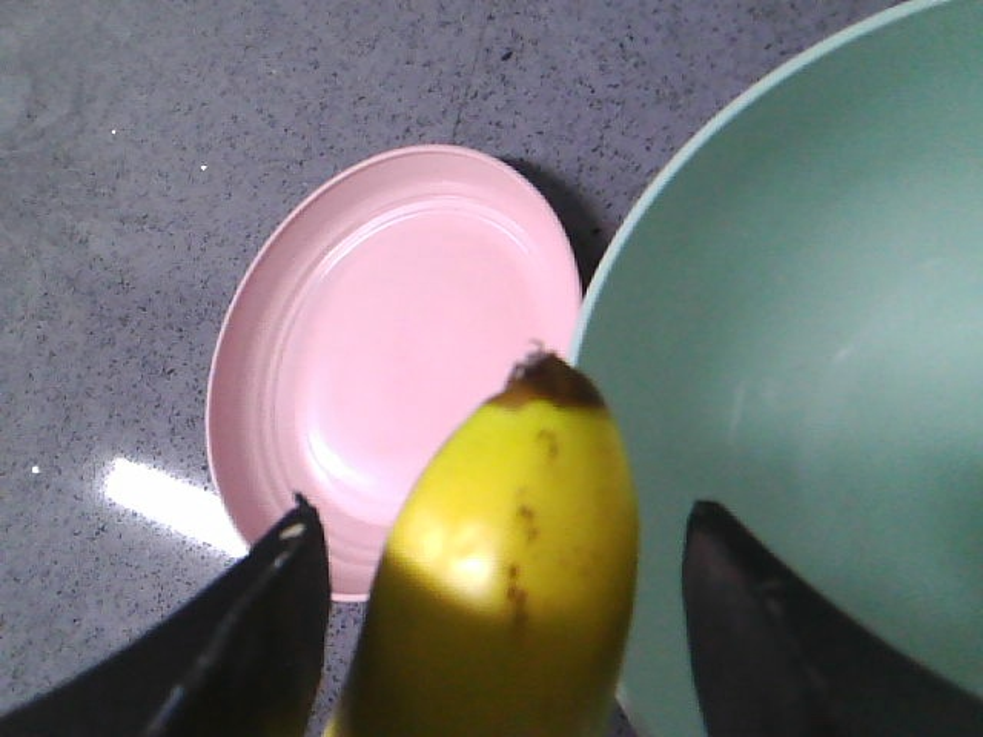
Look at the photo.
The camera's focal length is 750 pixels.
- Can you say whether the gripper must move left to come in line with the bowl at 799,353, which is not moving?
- no
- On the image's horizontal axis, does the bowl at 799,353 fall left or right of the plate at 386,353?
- right
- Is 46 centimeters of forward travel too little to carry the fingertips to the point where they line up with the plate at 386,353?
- no
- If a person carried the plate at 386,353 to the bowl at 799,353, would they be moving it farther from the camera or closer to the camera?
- closer
